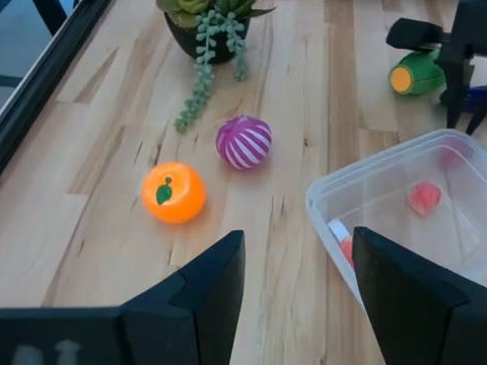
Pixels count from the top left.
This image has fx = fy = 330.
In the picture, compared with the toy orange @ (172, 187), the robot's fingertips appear lower.
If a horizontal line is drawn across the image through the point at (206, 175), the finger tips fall below it.
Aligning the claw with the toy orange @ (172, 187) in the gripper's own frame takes 88 mm to the left and 38 mm down.
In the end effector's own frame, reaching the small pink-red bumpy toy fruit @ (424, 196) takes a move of 136 mm to the right, 58 mm down and 188 mm forward.
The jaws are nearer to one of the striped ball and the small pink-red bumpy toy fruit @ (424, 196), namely the striped ball.
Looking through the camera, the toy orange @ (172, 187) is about 272 mm away.
